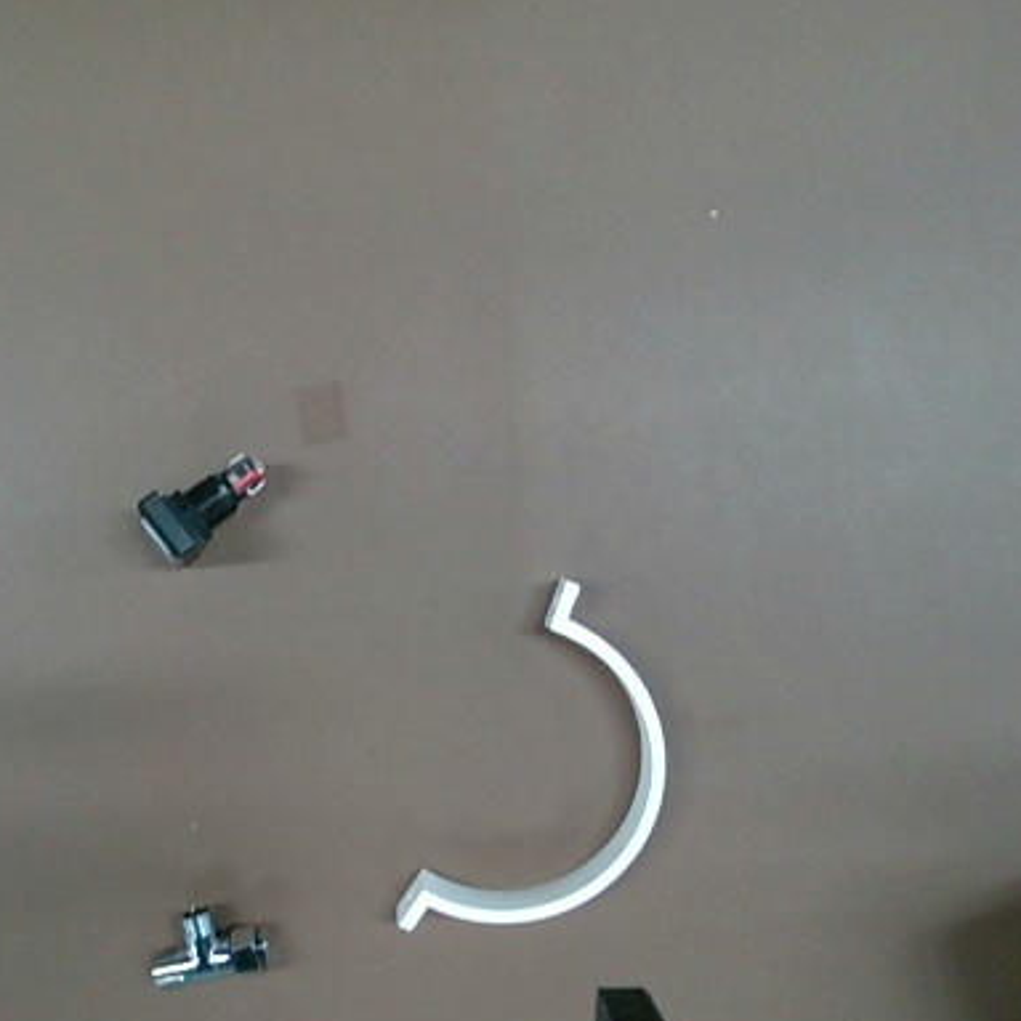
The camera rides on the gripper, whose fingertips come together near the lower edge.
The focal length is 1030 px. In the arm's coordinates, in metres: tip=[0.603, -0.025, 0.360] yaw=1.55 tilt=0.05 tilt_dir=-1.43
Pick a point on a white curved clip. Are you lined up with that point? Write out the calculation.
White curved clip: at (434, 892)
Where the gripper would land: (381, 677)
Error right in the image: about 0.026 m
Error up in the image: about -0.108 m
Image right, in the arm's axes = (cos(yaw), sin(yaw)) = (cos(1.55), sin(1.55)) = (0.021, 1.000)
Image up, in the arm's axes = (-sin(yaw), cos(yaw)) = (-1.000, 0.021)
Move = error right * image right + error up * image up = 0.026 * (0.021, 1.000) + (-0.108) * (-1.000, 0.021) = (0.109, 0.024) m
Goal = tip + move = (0.603, -0.025) + (0.109, 0.024) = (0.712, -0.001) m
Length of the move = sqrt(0.109^2 + 0.024^2) = 0.112 m
Lined up (within 0.02 m)? 0.112 >= 0.02, so no
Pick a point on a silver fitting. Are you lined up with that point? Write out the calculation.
Silver fitting: at (214, 953)
Where the gripper would land: (381, 677)
Error right in the image: about -0.089 m
Error up in the image: about -0.142 m
Image right, in the arm's axes = (cos(yaw), sin(yaw)) = (cos(1.55), sin(1.55)) = (0.021, 1.000)
Image up, in the arm's axes = (-sin(yaw), cos(yaw)) = (-1.000, 0.021)
Move = error right * image right + error up * image up = -0.089 * (0.021, 1.000) + (-0.142) * (-1.000, 0.021) = (0.140, -0.092) m
Goal = tip + move = (0.603, -0.025) + (0.140, -0.092) = (0.743, -0.117) m
Length of the move = sqrt(0.140^2 + (-0.092)^2) = 0.168 m
Lined up (within 0.02 m)? 0.168 >= 0.02, so no
